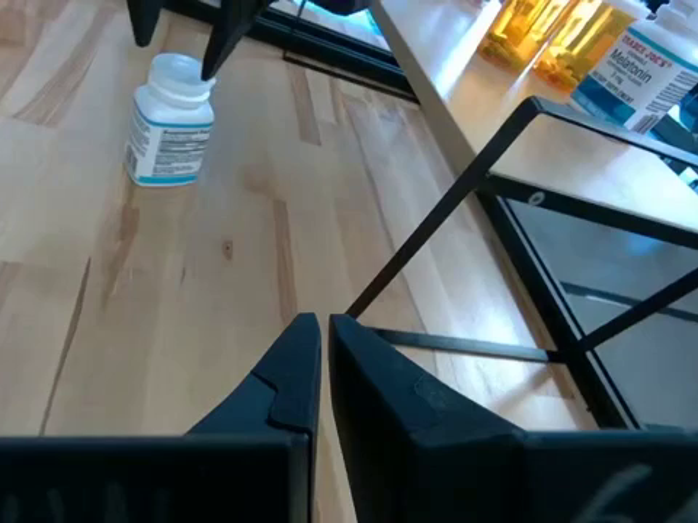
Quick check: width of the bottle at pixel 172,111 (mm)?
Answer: about 52 millimetres
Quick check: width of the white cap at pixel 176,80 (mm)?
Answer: about 37 millimetres
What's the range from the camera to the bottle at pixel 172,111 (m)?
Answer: about 0.300 metres
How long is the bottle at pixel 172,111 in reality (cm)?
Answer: about 8.9 centimetres
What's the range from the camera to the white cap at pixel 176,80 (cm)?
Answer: about 28.8 centimetres
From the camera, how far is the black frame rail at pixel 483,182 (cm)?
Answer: about 20.9 centimetres
